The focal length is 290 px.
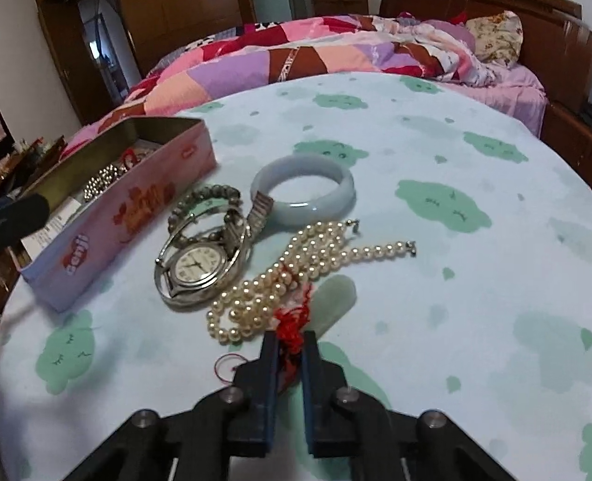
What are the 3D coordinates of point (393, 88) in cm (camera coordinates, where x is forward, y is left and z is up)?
(32.5, -12.9, 20.4)

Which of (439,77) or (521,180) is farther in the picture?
(439,77)

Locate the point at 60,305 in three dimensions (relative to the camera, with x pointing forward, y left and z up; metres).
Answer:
(0.147, 0.168, -0.041)

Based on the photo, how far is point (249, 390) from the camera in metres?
0.08

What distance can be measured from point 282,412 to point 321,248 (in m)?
0.09

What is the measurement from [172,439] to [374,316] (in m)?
0.10

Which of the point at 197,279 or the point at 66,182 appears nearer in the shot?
the point at 197,279

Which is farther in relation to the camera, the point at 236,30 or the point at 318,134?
the point at 236,30

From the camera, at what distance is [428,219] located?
6.67 inches

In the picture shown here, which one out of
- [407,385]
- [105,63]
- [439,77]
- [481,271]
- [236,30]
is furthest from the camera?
[105,63]

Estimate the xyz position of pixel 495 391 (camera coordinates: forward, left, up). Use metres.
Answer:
(0.090, -0.090, -0.064)

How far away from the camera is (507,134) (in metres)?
0.23

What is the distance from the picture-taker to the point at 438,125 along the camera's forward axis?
25.2cm

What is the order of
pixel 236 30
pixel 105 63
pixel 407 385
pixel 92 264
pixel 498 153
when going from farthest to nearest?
pixel 105 63
pixel 236 30
pixel 498 153
pixel 92 264
pixel 407 385

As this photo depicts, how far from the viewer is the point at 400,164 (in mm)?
213

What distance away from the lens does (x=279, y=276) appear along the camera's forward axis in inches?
5.72

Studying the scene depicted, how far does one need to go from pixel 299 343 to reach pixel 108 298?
0.452 ft

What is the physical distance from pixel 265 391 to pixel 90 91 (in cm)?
407.4

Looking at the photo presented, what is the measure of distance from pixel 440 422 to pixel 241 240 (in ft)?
0.45

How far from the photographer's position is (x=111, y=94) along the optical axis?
3.04 metres

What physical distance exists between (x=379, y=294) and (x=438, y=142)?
0.18 metres

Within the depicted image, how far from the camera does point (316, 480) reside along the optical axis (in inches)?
3.14

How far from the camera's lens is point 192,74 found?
74.1 cm
